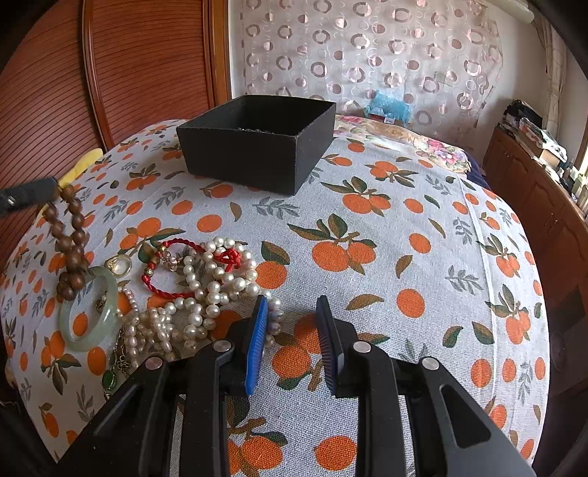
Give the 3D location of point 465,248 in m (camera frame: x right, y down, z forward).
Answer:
(0.152, 0.007, 0.161)

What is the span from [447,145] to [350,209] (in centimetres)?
131.2

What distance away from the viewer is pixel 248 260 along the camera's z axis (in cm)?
14.1

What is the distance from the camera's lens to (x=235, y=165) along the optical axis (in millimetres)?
193

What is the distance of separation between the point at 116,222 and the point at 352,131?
1142 millimetres

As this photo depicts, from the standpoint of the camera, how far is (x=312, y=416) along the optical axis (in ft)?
0.284

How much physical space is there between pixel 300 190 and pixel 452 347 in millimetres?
176

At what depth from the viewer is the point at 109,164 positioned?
0.894 ft

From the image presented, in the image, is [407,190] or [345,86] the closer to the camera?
[407,190]

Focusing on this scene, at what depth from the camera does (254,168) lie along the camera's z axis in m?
0.188

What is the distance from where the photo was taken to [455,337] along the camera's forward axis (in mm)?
110

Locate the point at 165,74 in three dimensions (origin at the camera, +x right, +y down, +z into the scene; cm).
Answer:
(-60.1, -78.4, 73.7)

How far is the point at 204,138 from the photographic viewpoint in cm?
18.1

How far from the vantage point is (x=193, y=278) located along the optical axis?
0.434 feet

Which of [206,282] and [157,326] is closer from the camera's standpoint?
[157,326]

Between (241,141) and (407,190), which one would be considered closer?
(241,141)

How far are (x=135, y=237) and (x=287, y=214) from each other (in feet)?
0.444

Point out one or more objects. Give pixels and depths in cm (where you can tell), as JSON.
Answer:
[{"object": "black box", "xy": [257, 141], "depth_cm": 16.6}, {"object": "cloth", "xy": [405, 239], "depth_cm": 16.6}, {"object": "wooden headboard panel", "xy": [128, 73]}, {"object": "patterned curtain", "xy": [368, 54]}, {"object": "pale green jade bangle", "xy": [91, 313]}, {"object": "red cord bracelet", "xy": [172, 268]}]
